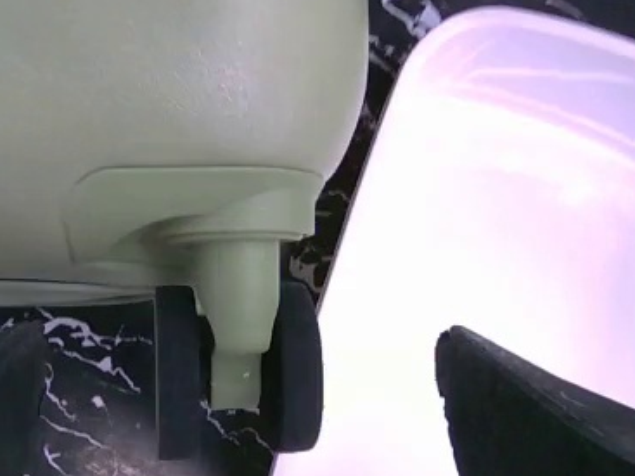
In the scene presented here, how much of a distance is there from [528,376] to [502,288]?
32.3 cm

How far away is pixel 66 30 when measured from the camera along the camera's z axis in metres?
0.156

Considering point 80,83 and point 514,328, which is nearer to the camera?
point 80,83

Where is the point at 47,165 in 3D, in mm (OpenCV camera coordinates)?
(-66, -18, 159)

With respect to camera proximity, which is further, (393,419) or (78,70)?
(393,419)

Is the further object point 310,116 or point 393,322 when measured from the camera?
point 393,322

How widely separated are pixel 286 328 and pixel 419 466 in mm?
247

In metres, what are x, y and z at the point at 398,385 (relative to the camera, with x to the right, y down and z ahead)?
(0.048, 0.088, 0.407)

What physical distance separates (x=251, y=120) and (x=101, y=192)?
42 mm

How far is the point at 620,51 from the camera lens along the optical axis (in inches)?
14.77

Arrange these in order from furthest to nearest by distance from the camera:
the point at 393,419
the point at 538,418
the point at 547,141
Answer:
1. the point at 547,141
2. the point at 393,419
3. the point at 538,418

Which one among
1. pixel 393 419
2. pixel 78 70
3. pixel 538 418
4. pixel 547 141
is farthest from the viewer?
pixel 547 141

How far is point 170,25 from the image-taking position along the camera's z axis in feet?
0.533

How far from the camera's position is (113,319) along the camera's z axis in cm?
36.8

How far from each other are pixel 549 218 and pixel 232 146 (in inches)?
12.44

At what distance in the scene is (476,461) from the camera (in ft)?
0.420

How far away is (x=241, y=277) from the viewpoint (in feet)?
0.605

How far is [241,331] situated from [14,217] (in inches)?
2.67

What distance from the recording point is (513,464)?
0.366ft

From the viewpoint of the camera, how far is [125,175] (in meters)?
0.164

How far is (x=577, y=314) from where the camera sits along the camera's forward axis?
1.442ft

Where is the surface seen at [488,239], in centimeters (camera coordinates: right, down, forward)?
(10.4, 0.1, 42.8)
